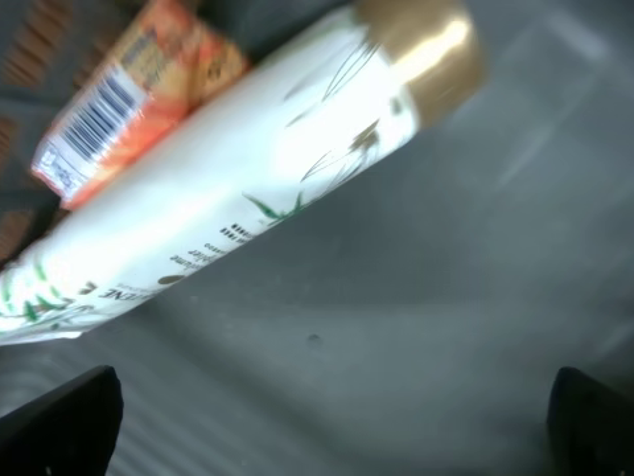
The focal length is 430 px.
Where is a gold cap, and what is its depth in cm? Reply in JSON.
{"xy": [422, 28], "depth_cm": 12.3}
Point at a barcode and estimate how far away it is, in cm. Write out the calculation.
Pixel: (105, 114)
Endpoints: (85, 103), (120, 128)
Apparent size = √((120 - 85)² + (128 - 103)²) = 43 px
Actual size ≈ 1.3 cm
Distance from the camera = focal length · actual size / apparent size = 430 · 1.3 / 43 = 13.0 cm
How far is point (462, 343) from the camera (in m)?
0.20
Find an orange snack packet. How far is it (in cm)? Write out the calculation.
Pixel: (172, 64)
Endpoints: (33, 170), (207, 28)
Apparent size = √((207 - 33)² + (170 - 28)²) = 225 px
Actual size ≈ 7.6 cm
Distance from the camera = focal length · actual size / apparent size = 430 · 7.6 / 225 = 14.5 cm
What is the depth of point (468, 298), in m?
0.19
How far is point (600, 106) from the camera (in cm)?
17.1
